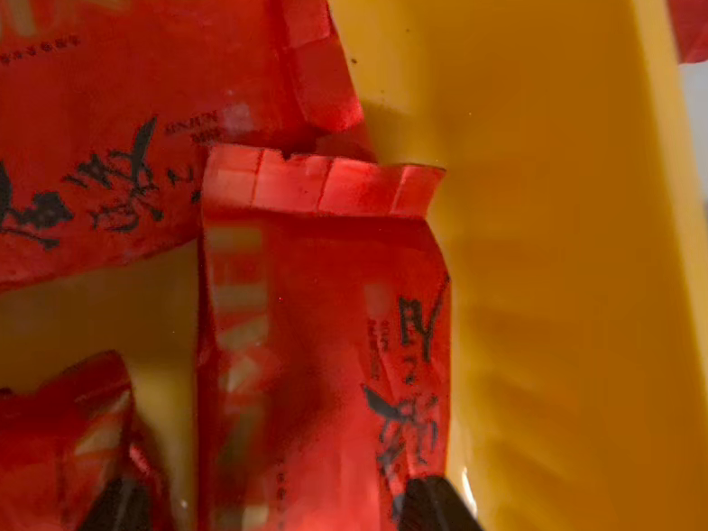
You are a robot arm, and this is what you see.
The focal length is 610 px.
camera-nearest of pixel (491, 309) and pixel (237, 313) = pixel (237, 313)
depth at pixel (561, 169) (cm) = 11.4
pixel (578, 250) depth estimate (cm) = 11.6
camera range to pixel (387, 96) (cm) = 14.0
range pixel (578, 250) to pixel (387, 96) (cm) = 5.3
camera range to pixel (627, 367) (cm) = 11.5
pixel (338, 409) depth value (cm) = 12.0
